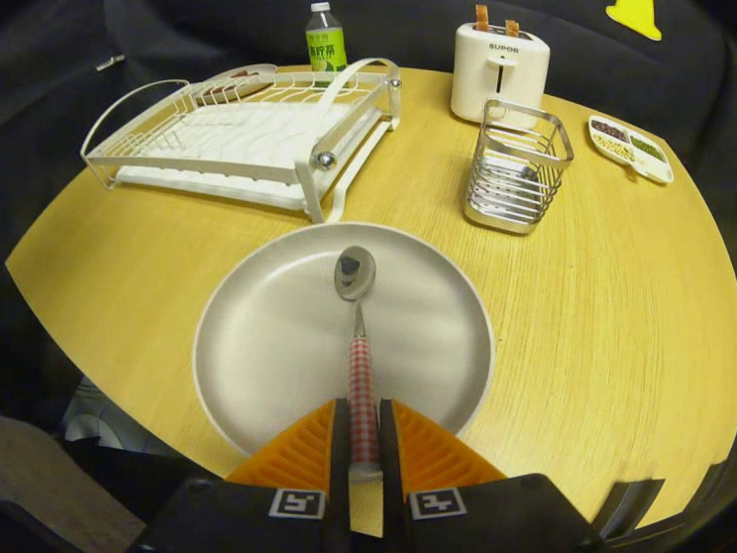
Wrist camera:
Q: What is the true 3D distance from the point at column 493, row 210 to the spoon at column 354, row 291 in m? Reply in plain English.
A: From the point at column 493, row 210 to the spoon at column 354, row 291 it is 0.134m.
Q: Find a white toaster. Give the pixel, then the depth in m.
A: column 498, row 68, 0.284m
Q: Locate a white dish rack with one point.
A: column 245, row 136
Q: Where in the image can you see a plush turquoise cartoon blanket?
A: I can't spot any plush turquoise cartoon blanket.
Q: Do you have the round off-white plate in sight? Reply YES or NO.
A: YES
